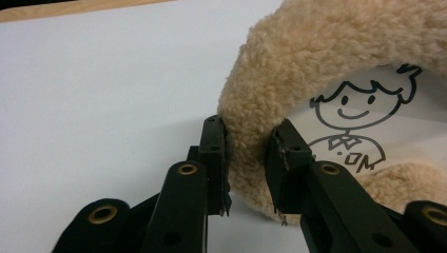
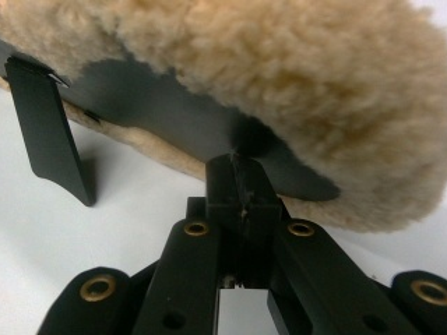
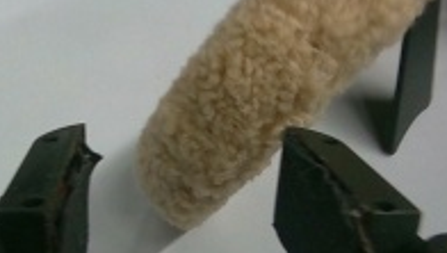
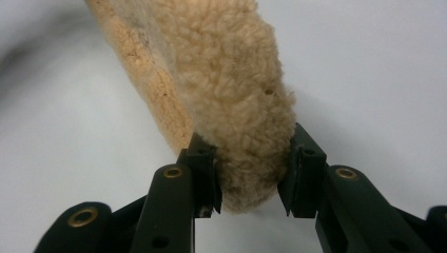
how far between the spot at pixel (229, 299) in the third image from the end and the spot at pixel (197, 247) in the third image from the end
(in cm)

8.1 cm

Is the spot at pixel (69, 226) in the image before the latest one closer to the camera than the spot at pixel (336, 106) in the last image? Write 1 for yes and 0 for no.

1

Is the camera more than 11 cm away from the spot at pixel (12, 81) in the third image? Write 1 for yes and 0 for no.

1

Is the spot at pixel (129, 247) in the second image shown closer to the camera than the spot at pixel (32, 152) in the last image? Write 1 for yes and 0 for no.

1

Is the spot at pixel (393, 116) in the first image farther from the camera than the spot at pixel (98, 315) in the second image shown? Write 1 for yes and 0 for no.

1

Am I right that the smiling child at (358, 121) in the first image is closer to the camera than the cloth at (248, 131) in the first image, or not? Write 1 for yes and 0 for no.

0

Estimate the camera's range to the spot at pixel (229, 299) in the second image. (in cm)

13.5 cm

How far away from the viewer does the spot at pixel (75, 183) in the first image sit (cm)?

15.5 cm

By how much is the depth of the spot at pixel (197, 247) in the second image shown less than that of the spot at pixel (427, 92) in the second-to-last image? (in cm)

19.9 cm

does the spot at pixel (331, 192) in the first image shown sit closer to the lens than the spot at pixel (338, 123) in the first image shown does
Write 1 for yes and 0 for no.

1

